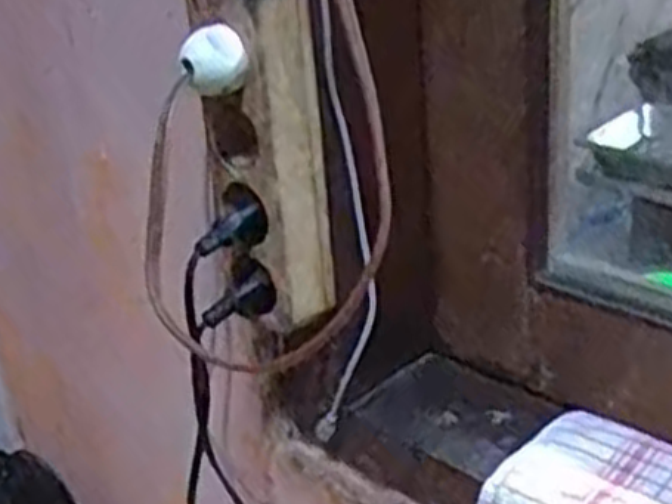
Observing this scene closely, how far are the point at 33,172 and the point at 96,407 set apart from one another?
0.239m

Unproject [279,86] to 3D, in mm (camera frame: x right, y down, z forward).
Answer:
(-30, -87, 563)

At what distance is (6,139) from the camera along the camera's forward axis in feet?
3.386

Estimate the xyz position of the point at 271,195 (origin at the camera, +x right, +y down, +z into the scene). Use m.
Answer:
(-0.035, -0.030, 0.579)

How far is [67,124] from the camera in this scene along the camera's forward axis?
0.988 metres

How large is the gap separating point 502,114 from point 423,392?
182mm

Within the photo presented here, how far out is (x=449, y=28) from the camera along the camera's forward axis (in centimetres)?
64.0

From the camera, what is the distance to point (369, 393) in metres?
0.672

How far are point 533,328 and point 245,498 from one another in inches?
9.73

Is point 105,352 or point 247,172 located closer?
point 247,172

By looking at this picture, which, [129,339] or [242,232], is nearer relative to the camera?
[242,232]

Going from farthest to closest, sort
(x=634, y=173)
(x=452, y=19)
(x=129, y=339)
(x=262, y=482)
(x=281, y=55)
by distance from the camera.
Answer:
(x=634, y=173)
(x=129, y=339)
(x=262, y=482)
(x=452, y=19)
(x=281, y=55)

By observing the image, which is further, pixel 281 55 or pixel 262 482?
pixel 262 482

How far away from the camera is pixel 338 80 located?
594mm

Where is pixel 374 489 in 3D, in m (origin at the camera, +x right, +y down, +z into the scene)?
(0.024, 0.150, 0.669)

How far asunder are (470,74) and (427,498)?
250mm

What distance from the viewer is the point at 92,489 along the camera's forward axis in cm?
107.5

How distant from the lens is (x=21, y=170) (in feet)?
3.383

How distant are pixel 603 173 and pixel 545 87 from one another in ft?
4.302

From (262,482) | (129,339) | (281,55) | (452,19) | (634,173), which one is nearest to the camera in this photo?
(281,55)

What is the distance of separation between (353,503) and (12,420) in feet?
1.922

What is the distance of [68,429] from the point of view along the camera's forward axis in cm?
107.7

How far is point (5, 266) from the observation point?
1064mm
